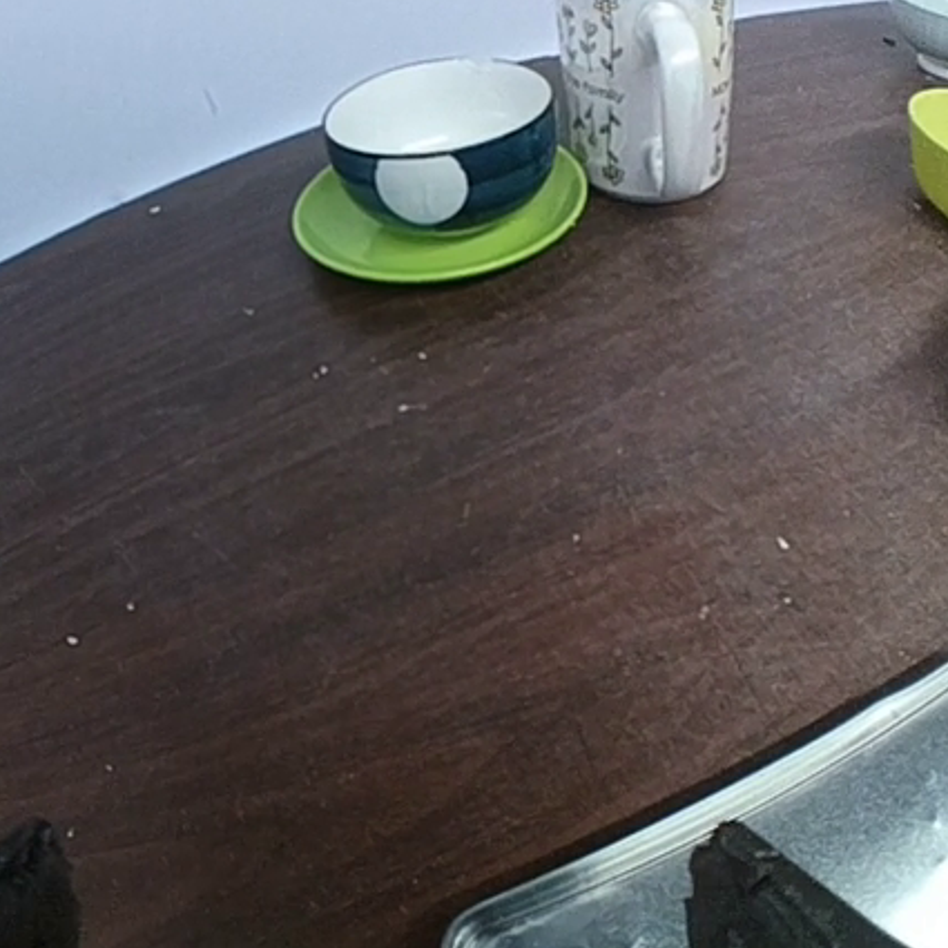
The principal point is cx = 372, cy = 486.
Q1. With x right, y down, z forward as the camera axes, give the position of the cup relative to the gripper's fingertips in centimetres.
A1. (11.6, -25.6, 17.1)

